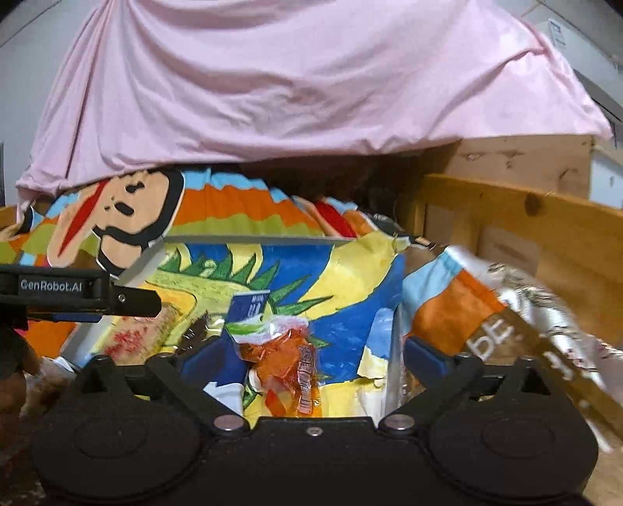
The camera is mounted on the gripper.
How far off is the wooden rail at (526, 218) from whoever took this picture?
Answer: about 24.4 cm
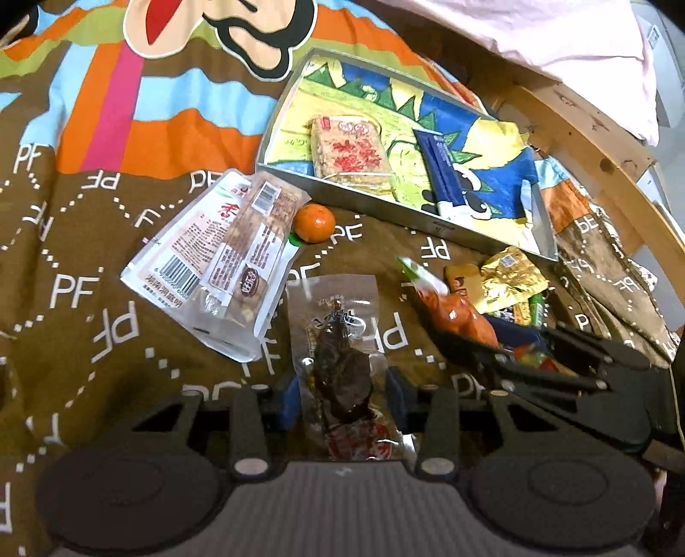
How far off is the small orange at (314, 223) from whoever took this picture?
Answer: about 24.7 cm
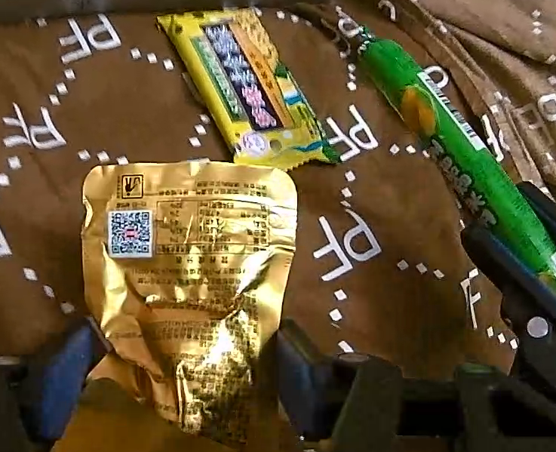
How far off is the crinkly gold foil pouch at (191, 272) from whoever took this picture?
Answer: about 14.4 cm
